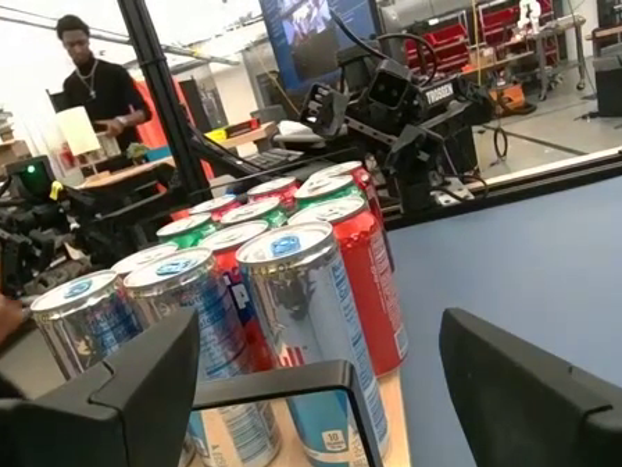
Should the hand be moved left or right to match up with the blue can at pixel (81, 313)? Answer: left
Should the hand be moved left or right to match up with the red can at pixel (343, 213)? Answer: right
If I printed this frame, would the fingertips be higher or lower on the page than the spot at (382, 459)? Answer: higher
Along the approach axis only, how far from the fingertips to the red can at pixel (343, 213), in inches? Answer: 8 inches
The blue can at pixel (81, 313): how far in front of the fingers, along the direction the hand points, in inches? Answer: 5 inches
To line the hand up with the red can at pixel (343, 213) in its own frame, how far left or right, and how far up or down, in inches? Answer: 1 inch right and 1 inch down
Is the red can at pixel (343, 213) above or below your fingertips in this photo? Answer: above
